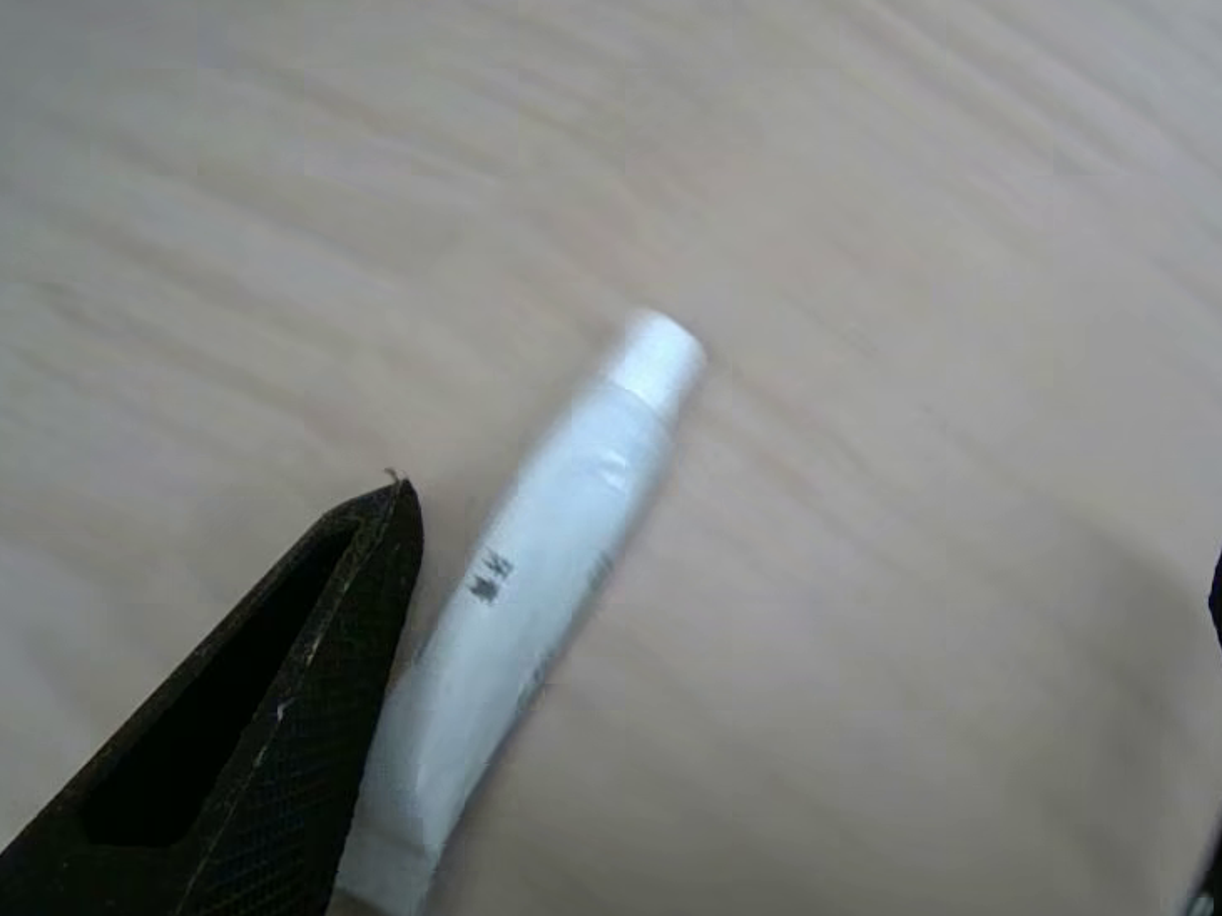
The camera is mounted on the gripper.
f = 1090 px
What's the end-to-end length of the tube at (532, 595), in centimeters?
7.7 cm.
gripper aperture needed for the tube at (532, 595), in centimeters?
1.4 cm or so.
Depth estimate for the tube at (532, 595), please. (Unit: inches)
Maybe 4.8 in.
